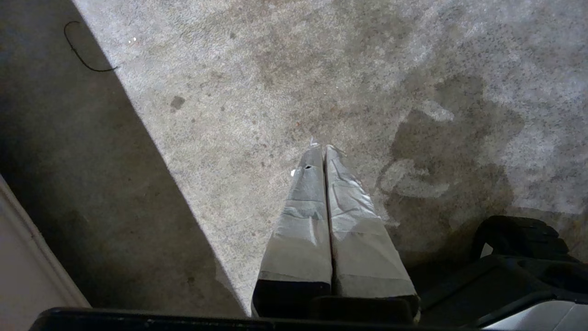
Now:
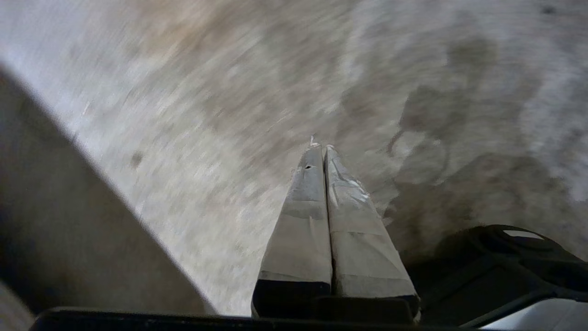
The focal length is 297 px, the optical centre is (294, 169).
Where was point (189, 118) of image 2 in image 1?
[242, 70]
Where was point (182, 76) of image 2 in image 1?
[243, 24]
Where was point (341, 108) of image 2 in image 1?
[399, 87]
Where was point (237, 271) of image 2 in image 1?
[259, 238]
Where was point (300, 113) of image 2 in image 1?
[357, 84]
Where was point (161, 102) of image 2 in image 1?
[215, 48]
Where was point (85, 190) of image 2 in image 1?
[115, 127]
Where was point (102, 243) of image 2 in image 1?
[122, 187]
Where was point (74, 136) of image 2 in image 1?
[115, 68]
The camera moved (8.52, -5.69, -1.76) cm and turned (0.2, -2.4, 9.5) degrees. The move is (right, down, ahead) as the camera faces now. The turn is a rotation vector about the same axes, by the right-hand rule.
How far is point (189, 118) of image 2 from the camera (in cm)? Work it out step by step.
Match in image 1: (242, 70)
Lens distortion: small
With the camera's turn undone = (242, 70) rotated by (-0.2, 2.4, -9.5) degrees = (239, 81)
Parallax in x = 239 - 189 = 50 px
Pixels from centre = 239 - 294 = -55 px
Depth = (focal length * move right - pixels from centre * move ahead) / parallax = (297 * 8.52 - (-55) * (-1.76)) / 50 = (2530.44 - 96.8) / 50 = 2433.64 / 50 = 48.7 cm
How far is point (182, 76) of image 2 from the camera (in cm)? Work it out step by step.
Match in image 1: (243, 24)
Lens distortion: small
With the camera's turn undone = (243, 24) rotated by (-0.2, 2.4, -9.5) degrees = (233, 36)
Parallax in x = 233 - 182 = 51 px
Pixels from centre = 233 - 294 = -61 px
Depth = (focal length * move right - pixels from centre * move ahead) / parallax = (297 * 8.52 - (-61) * (-1.76)) / 51 = (2530.44 - 107.36) / 51 = 2423.08 / 51 = 47.5 cm
